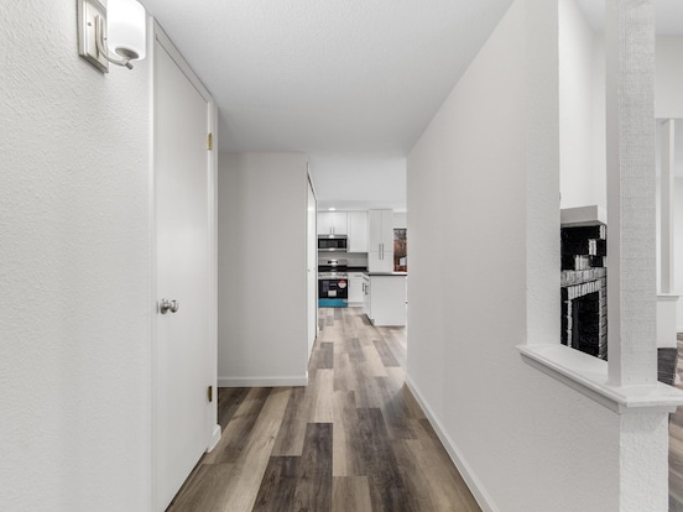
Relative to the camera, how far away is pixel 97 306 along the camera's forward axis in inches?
45.7

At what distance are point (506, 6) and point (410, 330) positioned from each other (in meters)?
2.72

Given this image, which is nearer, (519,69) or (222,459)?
(519,69)

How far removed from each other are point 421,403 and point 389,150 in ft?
7.70

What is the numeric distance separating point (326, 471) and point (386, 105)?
234 cm

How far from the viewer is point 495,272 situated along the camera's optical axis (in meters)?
1.59

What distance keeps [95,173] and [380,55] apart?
1.41m

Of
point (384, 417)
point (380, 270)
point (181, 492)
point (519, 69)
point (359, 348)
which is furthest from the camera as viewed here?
point (380, 270)

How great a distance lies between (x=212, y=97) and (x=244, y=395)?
254 cm

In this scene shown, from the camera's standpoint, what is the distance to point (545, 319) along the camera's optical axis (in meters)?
1.35

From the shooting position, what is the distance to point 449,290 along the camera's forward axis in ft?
7.29

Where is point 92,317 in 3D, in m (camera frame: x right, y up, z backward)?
(-0.81, -0.20, -1.14)

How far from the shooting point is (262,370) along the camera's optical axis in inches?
139

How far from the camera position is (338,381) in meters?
3.57

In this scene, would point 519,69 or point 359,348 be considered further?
point 359,348

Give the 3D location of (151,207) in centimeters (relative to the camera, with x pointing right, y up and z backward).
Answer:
(-82, 21, -151)

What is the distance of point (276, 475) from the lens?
200cm

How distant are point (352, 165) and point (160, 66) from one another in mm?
2653

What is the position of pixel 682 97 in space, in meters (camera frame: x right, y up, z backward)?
(2.19, 1.02, -2.27)

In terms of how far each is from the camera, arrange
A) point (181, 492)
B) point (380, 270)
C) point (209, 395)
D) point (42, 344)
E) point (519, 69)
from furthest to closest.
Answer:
point (380, 270) → point (209, 395) → point (181, 492) → point (519, 69) → point (42, 344)

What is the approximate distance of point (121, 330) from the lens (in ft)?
4.30

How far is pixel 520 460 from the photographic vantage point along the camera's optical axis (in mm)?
1375
